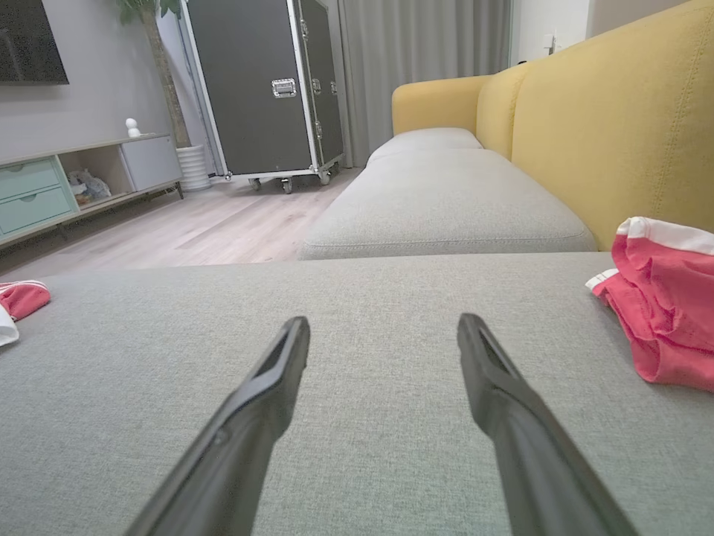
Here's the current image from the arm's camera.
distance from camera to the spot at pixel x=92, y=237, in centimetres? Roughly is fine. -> 226
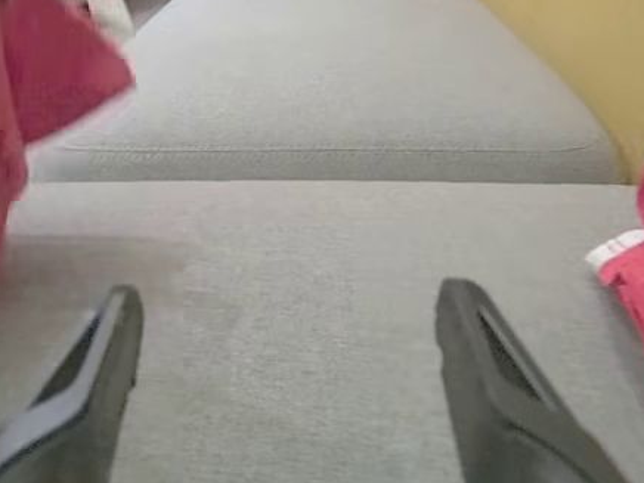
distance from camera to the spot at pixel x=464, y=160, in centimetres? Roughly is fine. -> 64
